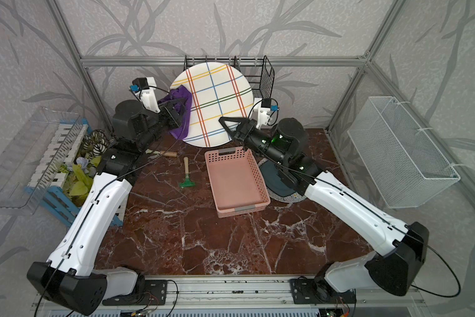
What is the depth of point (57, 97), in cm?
86.2
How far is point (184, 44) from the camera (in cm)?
93.1
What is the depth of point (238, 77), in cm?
65.1
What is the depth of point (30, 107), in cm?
72.5
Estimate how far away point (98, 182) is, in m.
0.458
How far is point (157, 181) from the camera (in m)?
1.029
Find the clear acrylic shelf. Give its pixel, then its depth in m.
(24, 166), 0.709 m
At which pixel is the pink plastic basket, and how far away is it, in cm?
(236, 181), 100.2 cm
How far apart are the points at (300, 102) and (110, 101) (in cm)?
94.5
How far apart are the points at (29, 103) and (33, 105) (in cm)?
1.8
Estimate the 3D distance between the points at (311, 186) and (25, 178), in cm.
82.0
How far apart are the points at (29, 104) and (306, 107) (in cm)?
116.4
